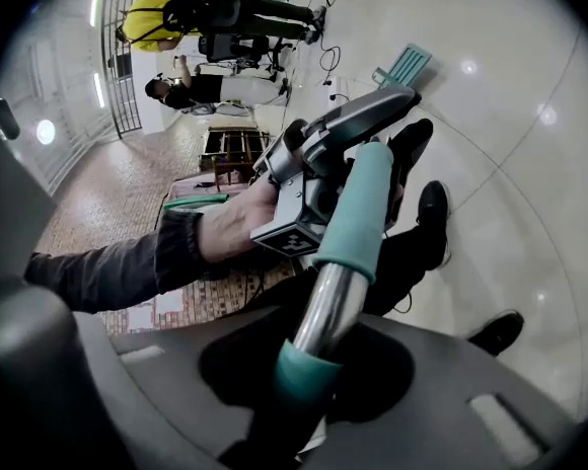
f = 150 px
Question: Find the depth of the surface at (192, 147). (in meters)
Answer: 2.502

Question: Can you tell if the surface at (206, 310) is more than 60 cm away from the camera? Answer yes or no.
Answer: Yes

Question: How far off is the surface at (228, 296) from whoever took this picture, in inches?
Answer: 51.9

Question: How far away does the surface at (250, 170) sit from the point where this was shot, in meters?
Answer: 1.654

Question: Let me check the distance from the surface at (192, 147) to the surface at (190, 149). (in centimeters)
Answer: 8.8

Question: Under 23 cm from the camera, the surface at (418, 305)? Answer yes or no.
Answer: No

